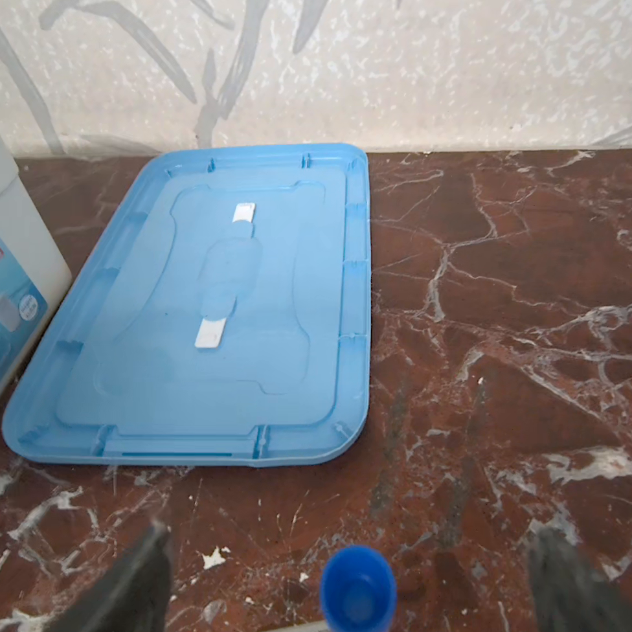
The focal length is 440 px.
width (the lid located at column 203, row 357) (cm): 24.8
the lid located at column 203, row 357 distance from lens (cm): 32.7
